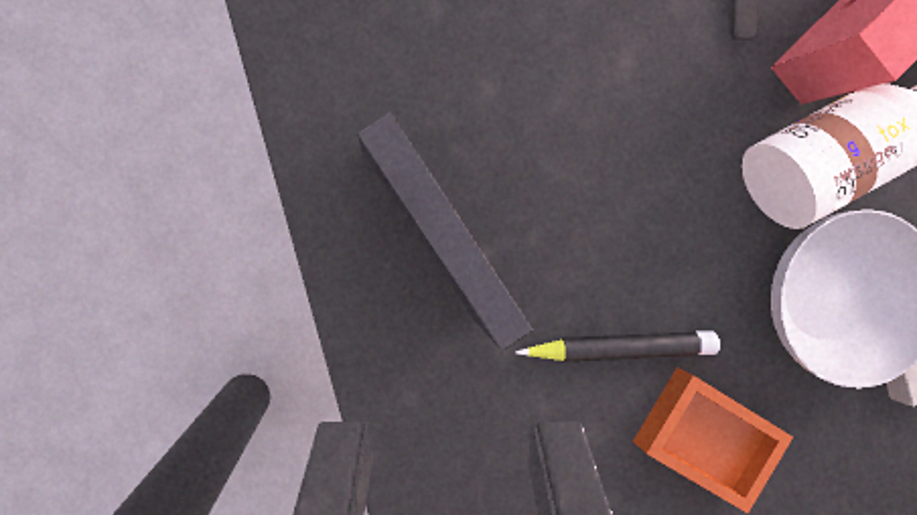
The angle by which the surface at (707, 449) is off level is 0°.
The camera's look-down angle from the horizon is 81°.
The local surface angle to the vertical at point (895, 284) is 54°.
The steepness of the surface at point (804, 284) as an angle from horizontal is 0°.
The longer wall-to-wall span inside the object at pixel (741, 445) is 72 mm.
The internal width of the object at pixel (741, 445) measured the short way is 46 mm.
